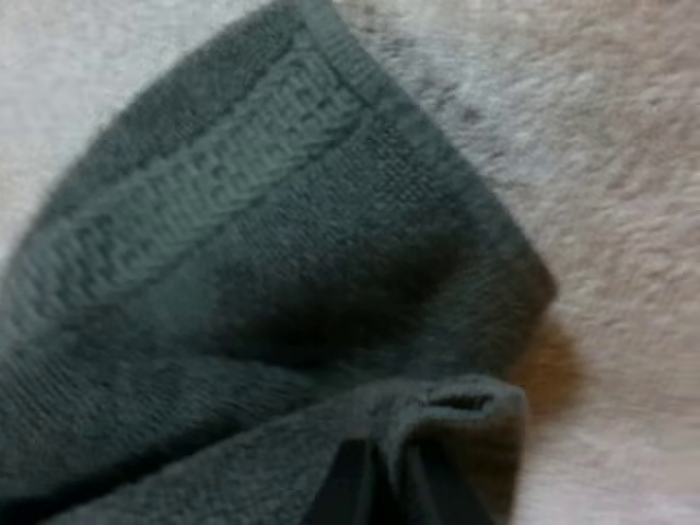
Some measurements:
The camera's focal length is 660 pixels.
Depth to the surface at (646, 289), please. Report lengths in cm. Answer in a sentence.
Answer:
The surface at (646, 289) is at a depth of 18.0 cm.
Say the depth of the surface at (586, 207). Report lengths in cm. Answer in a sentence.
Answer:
From the lens, the surface at (586, 207) is about 18.3 cm away.
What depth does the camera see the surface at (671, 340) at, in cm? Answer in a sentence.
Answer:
In this image, the depth of the surface at (671, 340) is roughly 17.9 cm.
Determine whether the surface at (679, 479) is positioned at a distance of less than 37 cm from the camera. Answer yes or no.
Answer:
yes
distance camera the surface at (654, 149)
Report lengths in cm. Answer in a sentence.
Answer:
From the viewpoint of this photo, the surface at (654, 149) is 17.7 cm away.
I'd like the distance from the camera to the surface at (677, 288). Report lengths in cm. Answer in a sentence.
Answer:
The surface at (677, 288) sits 17.8 cm from the camera.
